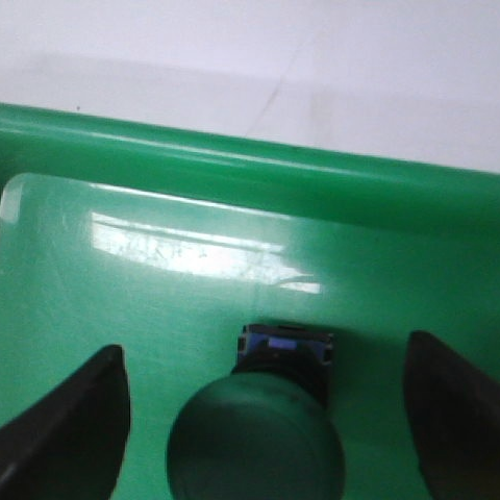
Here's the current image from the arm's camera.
Distance from the jaw tips to the green tray near 373,250 along the approach axis? Give it in mm. Answer in a sentence.
The approach depth from the fingertips to the green tray near 373,250 is about 72 millimetres.
Could you tell me how far to the left or right the green tray near 373,250 is from the fingers? Give it in mm. Answer in a sentence.
Relative to the jaws, the side-to-side position of the green tray near 373,250 is 37 millimetres right.
